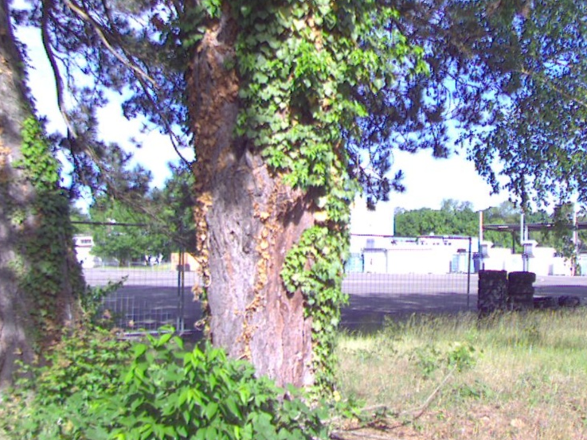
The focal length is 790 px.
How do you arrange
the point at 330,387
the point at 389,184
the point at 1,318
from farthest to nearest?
the point at 389,184, the point at 330,387, the point at 1,318

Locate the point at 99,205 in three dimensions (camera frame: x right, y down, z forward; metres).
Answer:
(-3.00, -0.20, 12.47)

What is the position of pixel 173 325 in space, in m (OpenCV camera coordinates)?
(-0.64, 0.55, 4.24)

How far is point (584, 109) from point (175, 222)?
1173 centimetres

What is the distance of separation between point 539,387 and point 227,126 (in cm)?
409

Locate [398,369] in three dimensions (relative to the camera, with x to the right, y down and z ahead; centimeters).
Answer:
(114, 155, 841)

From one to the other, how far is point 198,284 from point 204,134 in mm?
904

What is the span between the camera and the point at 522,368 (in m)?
8.00

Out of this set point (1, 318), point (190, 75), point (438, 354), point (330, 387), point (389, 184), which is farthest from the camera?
point (389, 184)

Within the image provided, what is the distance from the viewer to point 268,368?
4.57 meters

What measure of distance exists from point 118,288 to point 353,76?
7112 millimetres

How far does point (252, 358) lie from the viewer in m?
4.63

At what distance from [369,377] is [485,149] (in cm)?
662

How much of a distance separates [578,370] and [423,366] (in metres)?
1.67

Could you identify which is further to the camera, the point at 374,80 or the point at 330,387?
the point at 330,387

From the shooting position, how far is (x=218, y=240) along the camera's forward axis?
186 inches

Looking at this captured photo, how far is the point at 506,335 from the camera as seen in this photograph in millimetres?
11739

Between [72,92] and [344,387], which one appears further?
[72,92]

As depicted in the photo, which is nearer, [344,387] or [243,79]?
[243,79]

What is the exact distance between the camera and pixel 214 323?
478 centimetres

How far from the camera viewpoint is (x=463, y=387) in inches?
257

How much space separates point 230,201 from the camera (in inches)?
184

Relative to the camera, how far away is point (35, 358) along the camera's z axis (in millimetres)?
4727
